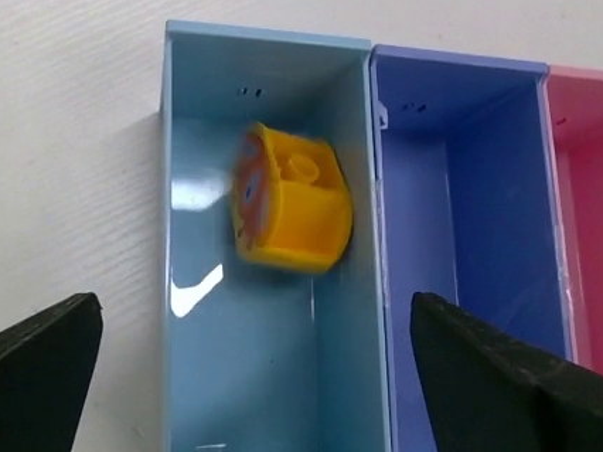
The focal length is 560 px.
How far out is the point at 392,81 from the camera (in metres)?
0.23

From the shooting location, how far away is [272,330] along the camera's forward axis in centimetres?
24.6

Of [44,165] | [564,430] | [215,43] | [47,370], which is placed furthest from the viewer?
[44,165]

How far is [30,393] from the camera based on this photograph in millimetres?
105

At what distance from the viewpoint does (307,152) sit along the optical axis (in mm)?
220

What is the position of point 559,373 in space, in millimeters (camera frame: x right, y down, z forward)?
(42, 24, 90)

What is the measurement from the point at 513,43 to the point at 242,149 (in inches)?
7.17

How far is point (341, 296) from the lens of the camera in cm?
22.1

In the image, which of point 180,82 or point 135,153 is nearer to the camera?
point 180,82

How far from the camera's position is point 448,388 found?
0.12m

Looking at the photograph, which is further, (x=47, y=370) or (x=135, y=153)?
(x=135, y=153)

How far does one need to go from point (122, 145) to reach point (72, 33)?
0.188 feet

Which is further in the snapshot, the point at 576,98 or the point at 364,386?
the point at 576,98

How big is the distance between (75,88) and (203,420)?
0.516 ft

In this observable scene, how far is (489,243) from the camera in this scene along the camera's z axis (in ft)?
0.83

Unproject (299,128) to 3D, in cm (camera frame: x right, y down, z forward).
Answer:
(-0.1, -4.6, 26.5)

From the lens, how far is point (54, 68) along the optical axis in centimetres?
24.5

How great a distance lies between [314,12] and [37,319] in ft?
0.73

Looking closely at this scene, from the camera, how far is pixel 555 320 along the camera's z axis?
21.3 cm

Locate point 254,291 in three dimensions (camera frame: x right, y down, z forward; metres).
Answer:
(-0.021, 0.029, 0.247)

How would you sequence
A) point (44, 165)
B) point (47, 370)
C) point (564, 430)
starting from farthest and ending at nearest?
point (44, 165)
point (47, 370)
point (564, 430)

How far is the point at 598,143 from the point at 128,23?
241mm

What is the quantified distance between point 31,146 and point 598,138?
0.899 feet
